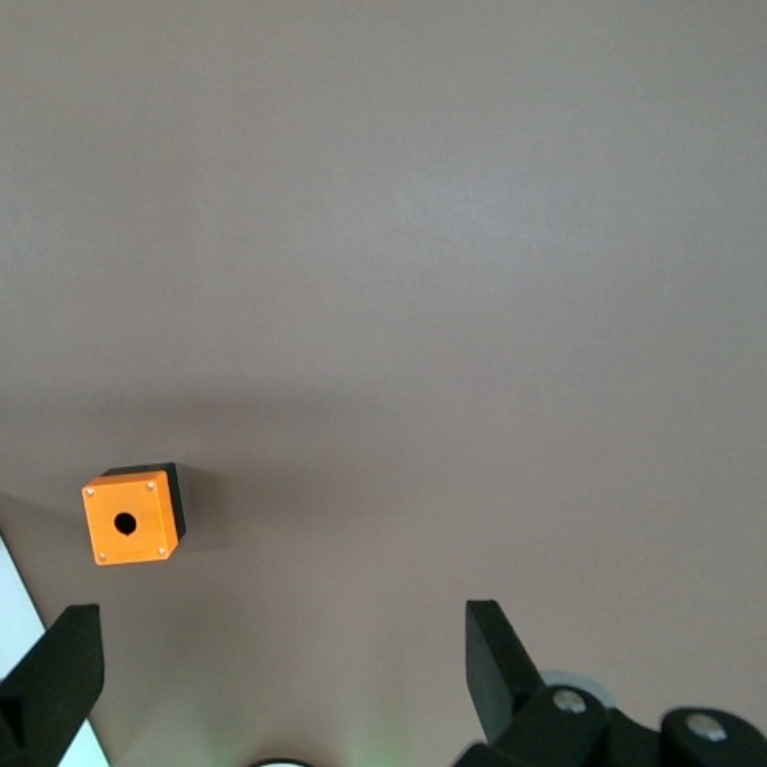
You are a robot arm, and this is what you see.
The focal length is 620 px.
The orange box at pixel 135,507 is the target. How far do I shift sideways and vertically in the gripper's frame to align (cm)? 16.2 cm to the left, 10.0 cm down
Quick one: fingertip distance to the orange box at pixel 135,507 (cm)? Around 44.6 cm
